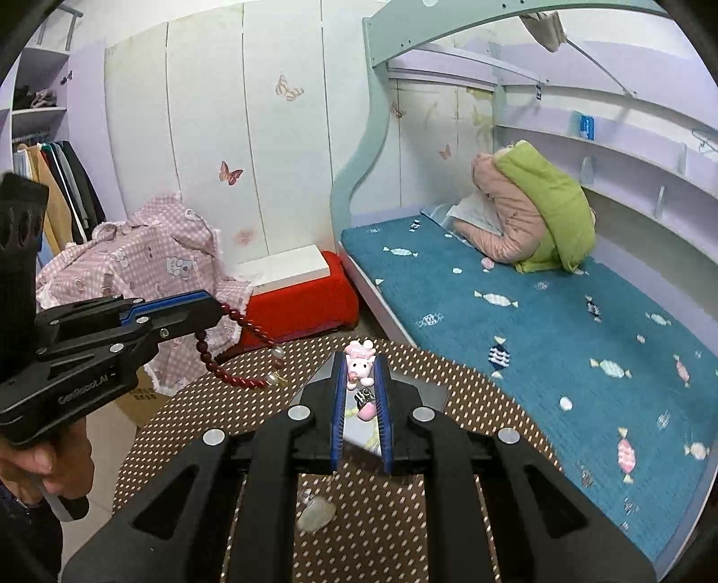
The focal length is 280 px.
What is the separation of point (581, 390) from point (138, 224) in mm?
1667

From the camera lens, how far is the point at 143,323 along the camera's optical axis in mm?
102

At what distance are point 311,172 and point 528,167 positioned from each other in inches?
41.44

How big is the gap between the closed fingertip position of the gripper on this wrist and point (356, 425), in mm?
139

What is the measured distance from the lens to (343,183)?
54.69 inches

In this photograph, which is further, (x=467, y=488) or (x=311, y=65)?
(x=311, y=65)

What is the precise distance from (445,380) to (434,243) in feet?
3.49

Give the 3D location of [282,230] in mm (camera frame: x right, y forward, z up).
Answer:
(-404, 1431, 331)

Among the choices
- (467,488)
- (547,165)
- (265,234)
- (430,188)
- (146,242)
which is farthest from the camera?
(430,188)

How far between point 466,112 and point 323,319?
150.3cm

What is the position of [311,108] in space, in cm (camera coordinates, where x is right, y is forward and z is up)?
(-23.0, 114.1, 90.8)

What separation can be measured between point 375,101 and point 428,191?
2.076 feet

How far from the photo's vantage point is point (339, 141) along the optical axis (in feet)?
4.18

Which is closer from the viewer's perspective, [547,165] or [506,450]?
[506,450]

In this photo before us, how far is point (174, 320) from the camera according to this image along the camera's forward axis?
0.394 feet

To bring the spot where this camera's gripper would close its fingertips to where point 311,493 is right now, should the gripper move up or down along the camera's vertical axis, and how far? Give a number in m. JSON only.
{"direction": "down", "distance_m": 0.175}

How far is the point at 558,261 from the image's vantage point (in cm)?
101.9

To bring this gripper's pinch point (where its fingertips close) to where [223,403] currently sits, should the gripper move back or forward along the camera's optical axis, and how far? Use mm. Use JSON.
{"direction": "forward", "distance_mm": 207}

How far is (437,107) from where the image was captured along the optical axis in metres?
1.30

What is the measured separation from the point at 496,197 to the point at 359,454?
120.3 centimetres

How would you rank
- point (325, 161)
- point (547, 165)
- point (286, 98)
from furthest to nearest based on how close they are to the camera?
point (325, 161), point (286, 98), point (547, 165)

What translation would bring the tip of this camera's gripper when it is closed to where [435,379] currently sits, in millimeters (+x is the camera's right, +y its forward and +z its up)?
(102, 223, -81)

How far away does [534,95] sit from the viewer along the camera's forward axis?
107.8 cm

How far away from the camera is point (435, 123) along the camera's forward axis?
1.35 m

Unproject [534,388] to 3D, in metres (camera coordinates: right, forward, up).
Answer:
(0.469, 0.596, -0.256)

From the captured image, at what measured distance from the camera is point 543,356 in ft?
2.22
